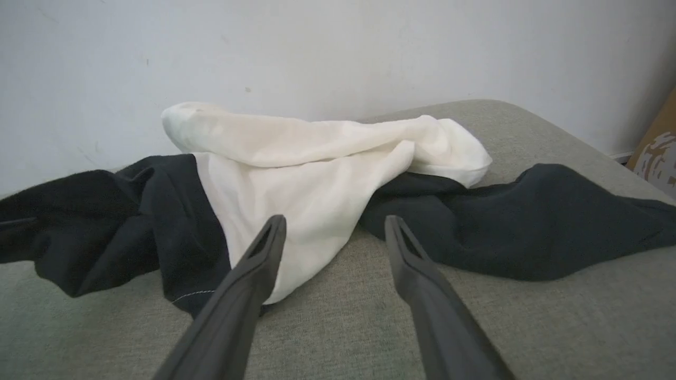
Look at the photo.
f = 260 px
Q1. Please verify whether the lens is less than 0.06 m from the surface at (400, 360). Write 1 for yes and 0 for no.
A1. 0

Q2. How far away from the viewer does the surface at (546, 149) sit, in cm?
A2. 29 cm from the camera.

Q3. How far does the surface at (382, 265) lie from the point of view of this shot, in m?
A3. The depth is 0.19 m.

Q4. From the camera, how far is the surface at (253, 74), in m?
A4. The depth is 0.48 m.

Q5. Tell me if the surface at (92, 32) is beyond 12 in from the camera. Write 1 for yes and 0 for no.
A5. 1

